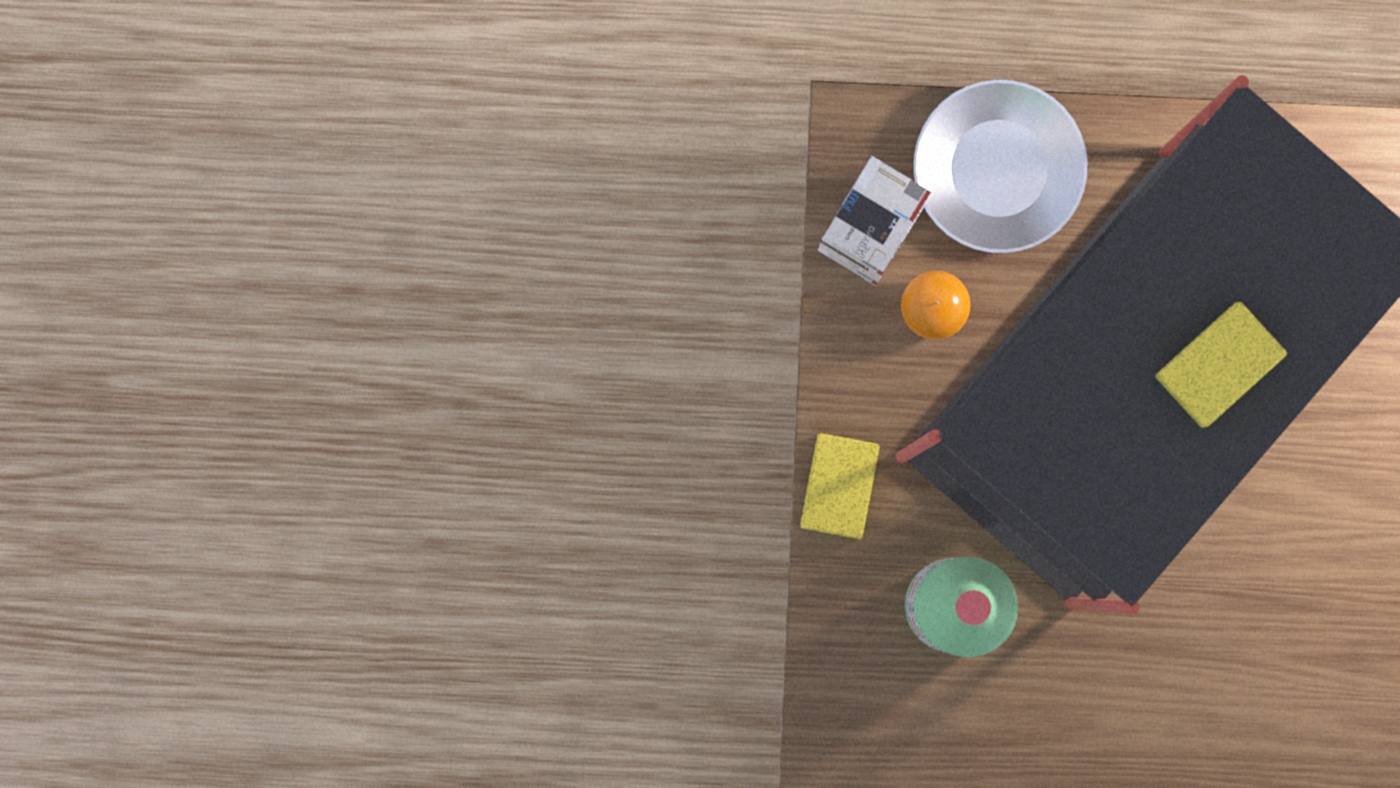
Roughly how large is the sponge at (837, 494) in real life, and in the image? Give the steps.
Real span ~ 9.0 cm
Opposite edges: (830, 533), (848, 438)
Span in pixels = sqrt((848 - 830)**2 + (533 - 438)**2) = 97 px
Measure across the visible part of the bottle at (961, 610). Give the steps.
Real span ~ 8.6 cm
Opposite edges: (961, 557), (961, 655)
Span in pixels = 655 - 557 = 98 px
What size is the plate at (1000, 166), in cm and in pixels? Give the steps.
Real span ~ 16.1 cm
Opposite edges: (1000, 80), (1000, 252)
Span in pixels = 252 - 80 = 172 px
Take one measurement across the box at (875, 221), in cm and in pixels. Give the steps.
Real span ~ 6.3 cm
Opposite edges: (843, 202), (903, 238)
Span in pixels = sqrt((903 - 843)**2 + (238 - 202)**2) = 70 px
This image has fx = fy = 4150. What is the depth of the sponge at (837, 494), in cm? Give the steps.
Distance from the camera = focal length * real span / span in pixels = 4150 * 9.0 / 97 = 385.1 cm
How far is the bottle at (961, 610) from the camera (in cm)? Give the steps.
Distance from the camera = focal length * real span / span in pixels = 4150 * 8.6 / 98 = 364.2 cm
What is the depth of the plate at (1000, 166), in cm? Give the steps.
Distance from the camera = focal length * real span / span in pixels = 4150 * 16.1 / 172 = 388.5 cm
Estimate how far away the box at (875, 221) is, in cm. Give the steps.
Distance from the camera = focal length * real span / span in pixels = 4150 * 6.3 / 70 = 373.5 cm
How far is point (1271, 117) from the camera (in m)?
3.342
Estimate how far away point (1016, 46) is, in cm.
455.2
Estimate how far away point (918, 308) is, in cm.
383.8
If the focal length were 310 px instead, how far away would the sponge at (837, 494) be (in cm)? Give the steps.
Distance from the camera = focal length * real span / span in pixels = 310 * 9.0 / 97 = 28.8 cm
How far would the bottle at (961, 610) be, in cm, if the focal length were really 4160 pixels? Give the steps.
Distance from the camera = focal length * real span / span in pixels = 4160 * 8.6 / 98 = 365.1 cm
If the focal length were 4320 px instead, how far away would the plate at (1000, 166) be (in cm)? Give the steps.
Distance from the camera = focal length * real span / span in pixels = 4320 * 16.1 / 172 = 404.4 cm
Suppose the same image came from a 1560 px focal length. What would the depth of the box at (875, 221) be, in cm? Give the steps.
Distance from the camera = focal length * real span / span in pixels = 1560 * 6.3 / 70 = 140.4 cm
